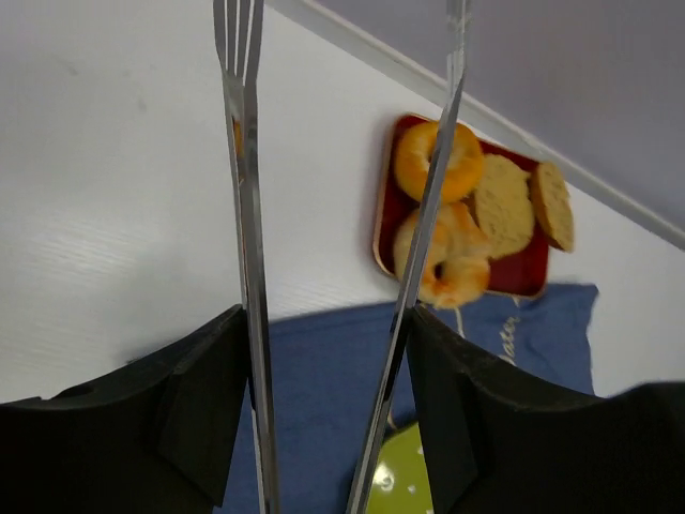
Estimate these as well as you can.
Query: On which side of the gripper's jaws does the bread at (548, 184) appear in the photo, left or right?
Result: right
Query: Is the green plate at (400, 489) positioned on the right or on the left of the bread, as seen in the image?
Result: left
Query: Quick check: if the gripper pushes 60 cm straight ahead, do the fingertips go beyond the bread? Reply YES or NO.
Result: YES
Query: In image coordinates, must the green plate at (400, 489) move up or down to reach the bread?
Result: up
